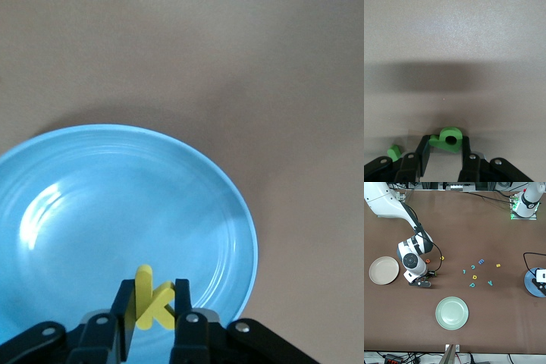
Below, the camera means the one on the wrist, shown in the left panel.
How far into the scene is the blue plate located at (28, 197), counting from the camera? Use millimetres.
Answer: The blue plate located at (28, 197) sits about 186 millimetres away.
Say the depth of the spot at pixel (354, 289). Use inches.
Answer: Depth: 10.1 inches.
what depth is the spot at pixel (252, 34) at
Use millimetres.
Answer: Around 181 millimetres.
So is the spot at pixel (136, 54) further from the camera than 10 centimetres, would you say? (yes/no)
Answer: yes
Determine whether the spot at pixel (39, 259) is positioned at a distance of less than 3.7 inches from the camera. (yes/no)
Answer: no
